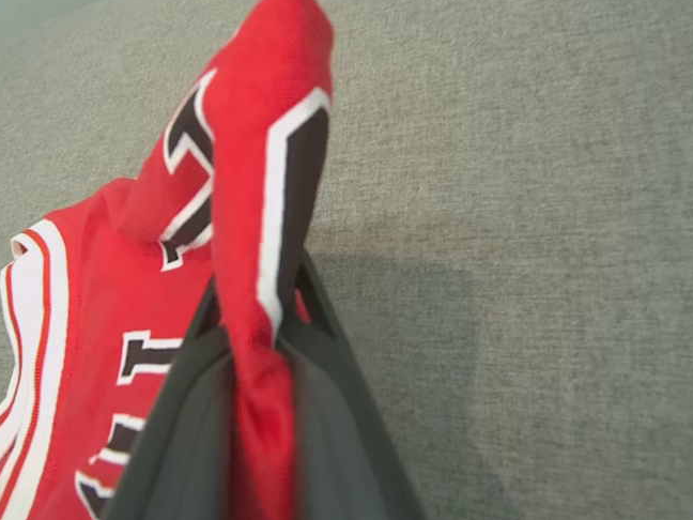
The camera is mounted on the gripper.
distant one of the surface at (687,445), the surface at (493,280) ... The surface at (493,280)
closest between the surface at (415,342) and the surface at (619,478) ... The surface at (619,478)
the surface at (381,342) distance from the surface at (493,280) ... 0.037 metres
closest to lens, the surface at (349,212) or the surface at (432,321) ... The surface at (432,321)
